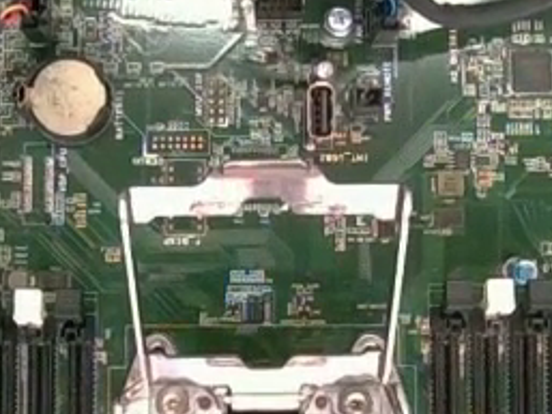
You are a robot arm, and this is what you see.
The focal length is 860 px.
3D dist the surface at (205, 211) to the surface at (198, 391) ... 4.6 centimetres
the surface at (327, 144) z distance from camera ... 22.6 centimetres
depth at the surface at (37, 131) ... 22.5 centimetres
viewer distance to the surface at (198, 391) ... 21.4 centimetres
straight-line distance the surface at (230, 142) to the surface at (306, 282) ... 4.2 centimetres
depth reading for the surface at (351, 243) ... 22.4 centimetres
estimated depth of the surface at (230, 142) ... 22.6 centimetres
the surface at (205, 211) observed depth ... 21.8 centimetres
